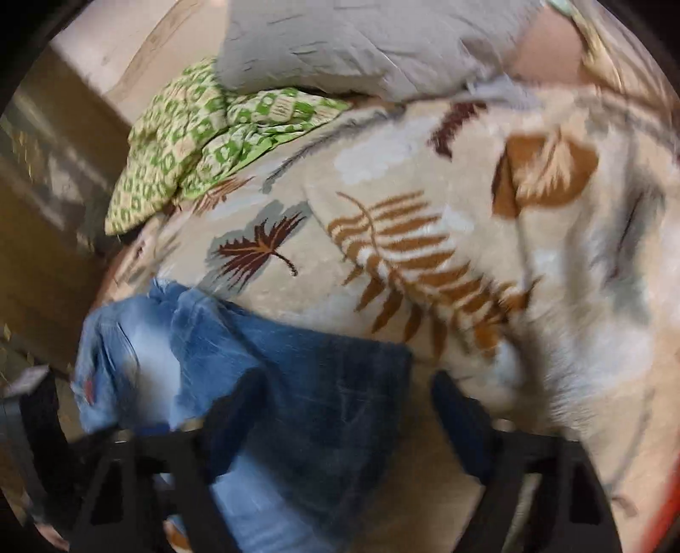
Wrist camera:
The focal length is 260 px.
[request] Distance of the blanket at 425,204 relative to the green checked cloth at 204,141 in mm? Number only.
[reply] 418
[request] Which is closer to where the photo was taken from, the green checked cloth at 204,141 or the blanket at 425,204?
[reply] blanket
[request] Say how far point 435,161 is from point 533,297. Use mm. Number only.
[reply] 159
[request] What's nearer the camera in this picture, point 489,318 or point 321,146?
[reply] point 489,318
